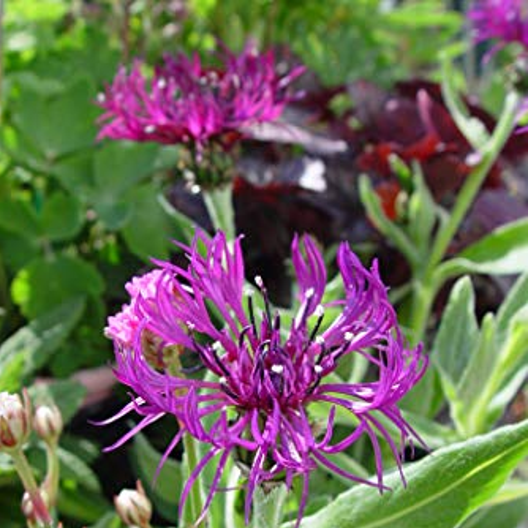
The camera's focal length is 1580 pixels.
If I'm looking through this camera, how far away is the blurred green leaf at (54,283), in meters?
Around 0.517 meters.
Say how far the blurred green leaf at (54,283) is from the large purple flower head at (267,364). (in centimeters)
Around 23.1 centimeters.
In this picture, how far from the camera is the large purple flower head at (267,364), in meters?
Around 0.298 meters.
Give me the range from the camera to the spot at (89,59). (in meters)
Around 0.594 meters.
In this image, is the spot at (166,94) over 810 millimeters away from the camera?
No.
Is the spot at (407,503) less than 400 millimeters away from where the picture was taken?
Yes.
